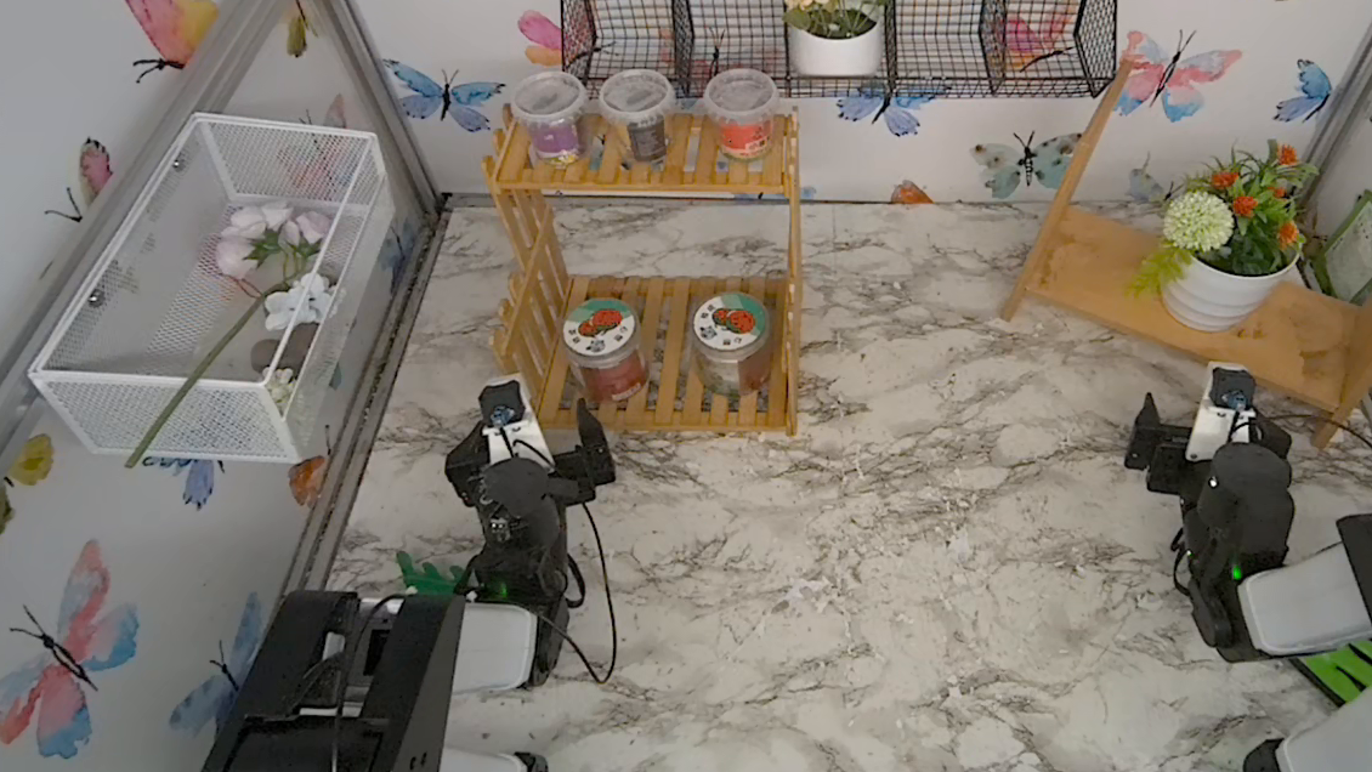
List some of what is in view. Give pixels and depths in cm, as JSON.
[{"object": "pink white artificial flower", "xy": [261, 245], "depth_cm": 75.5}]
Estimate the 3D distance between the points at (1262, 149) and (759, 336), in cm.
54.7
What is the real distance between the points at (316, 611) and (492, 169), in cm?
48.0
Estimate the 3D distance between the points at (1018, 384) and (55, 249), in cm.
88.4
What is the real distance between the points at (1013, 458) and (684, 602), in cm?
37.7
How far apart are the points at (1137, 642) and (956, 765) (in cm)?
20.9
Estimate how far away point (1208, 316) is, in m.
0.99
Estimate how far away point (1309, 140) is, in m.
1.19
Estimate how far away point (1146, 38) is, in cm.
108.6
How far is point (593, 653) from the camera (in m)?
0.86
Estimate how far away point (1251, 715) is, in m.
0.83
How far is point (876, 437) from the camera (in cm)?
100.8
